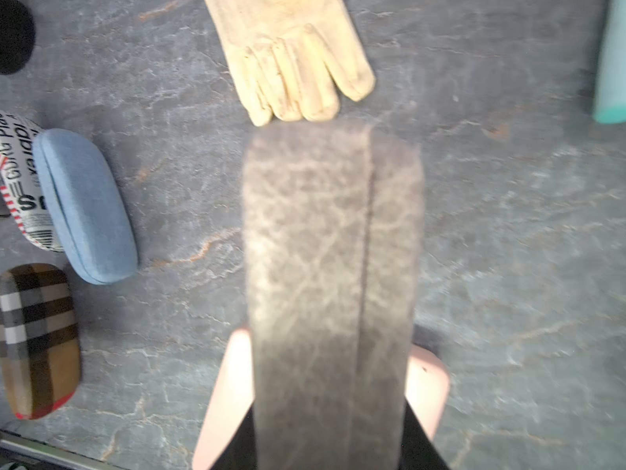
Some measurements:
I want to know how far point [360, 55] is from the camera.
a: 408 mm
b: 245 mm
b
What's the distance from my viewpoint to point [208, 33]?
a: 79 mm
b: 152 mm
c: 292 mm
c
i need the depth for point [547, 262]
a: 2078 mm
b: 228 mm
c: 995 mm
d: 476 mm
b
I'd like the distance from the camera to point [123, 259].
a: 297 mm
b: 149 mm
a
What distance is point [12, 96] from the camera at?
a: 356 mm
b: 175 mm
a
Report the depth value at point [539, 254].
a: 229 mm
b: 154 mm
a
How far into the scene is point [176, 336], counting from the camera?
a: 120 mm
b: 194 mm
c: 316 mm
c
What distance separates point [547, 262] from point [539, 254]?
9 mm
